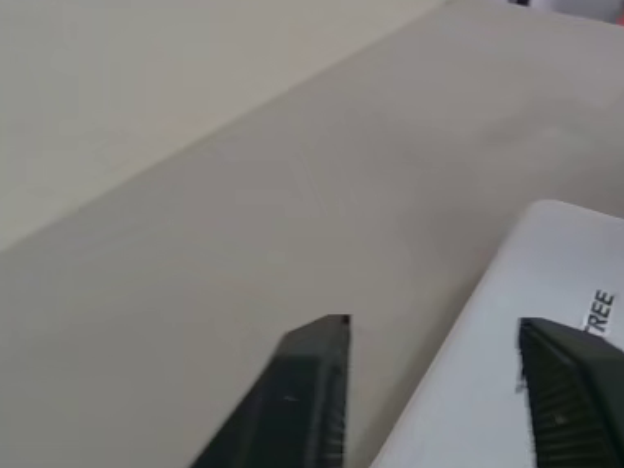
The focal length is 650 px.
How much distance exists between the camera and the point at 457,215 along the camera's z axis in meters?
0.297

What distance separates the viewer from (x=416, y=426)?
0.508 feet

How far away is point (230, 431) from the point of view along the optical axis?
0.228ft

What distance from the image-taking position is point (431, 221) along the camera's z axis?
0.291 m

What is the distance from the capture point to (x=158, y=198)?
0.306 meters

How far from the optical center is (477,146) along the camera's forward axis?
1.210 feet

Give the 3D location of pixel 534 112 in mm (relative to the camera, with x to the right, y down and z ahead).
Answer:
(149, -82, 424)

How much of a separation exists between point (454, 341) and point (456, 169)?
0.169m

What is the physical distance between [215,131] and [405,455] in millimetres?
259

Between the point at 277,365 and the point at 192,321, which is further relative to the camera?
the point at 192,321

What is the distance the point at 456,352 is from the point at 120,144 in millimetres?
235

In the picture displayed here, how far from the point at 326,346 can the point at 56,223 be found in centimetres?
23.2

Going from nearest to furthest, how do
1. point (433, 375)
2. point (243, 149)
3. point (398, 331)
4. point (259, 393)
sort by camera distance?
point (259, 393), point (433, 375), point (398, 331), point (243, 149)

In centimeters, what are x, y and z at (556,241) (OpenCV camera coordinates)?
(9.4, 0.3, 24.1)

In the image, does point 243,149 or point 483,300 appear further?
point 243,149

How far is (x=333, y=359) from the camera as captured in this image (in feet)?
0.265

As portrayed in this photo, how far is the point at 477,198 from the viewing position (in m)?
0.313

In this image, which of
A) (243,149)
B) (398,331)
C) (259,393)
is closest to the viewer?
(259,393)

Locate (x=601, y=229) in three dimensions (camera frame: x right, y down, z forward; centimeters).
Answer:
(11.7, -0.2, 24.9)

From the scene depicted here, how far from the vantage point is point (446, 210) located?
0.301 meters

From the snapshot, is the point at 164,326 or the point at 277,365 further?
the point at 164,326

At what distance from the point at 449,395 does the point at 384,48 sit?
40.9cm

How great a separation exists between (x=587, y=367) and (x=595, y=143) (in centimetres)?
34.9
